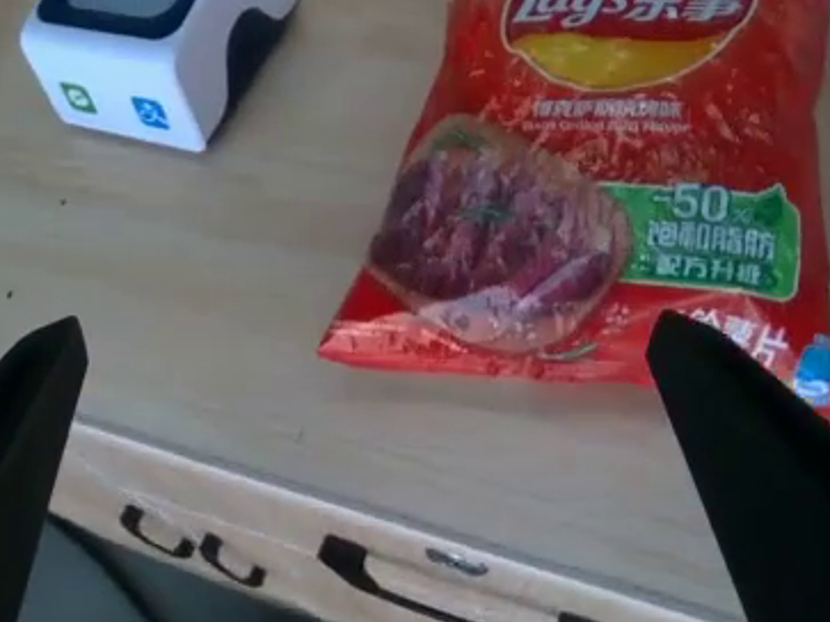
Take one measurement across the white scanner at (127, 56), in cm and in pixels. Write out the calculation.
Actual size ≈ 12.1 cm
Edges: (24, 56), (268, 56)
Size in pixels = 268 - 24 = 244 px
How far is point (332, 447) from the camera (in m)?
0.31
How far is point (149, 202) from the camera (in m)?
0.38
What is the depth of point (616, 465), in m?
0.28
